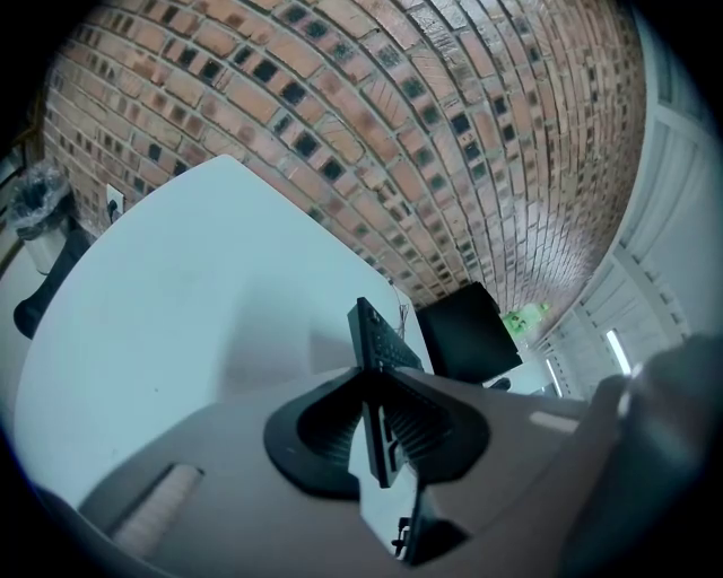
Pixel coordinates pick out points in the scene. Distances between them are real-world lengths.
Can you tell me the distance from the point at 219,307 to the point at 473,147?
0.58 meters

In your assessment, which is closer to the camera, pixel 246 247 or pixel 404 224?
pixel 246 247

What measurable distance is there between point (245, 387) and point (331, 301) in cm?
21.2

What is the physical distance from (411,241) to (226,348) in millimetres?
512

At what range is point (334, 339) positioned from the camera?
296 millimetres

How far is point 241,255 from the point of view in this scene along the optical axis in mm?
216

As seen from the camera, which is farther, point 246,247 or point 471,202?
point 471,202

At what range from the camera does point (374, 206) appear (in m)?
0.41

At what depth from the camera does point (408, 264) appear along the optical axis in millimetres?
590

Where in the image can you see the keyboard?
(379, 336)

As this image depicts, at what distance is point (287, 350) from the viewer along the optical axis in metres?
0.21

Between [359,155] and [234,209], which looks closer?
[234,209]

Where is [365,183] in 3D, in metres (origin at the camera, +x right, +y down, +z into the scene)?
(0.002, -0.240, 0.363)

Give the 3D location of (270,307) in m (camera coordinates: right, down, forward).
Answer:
(-0.133, 0.030, 0.223)

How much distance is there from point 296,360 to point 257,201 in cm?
30.0

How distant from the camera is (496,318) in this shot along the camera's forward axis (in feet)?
1.86

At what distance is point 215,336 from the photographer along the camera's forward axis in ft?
0.49

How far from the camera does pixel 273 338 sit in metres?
0.21
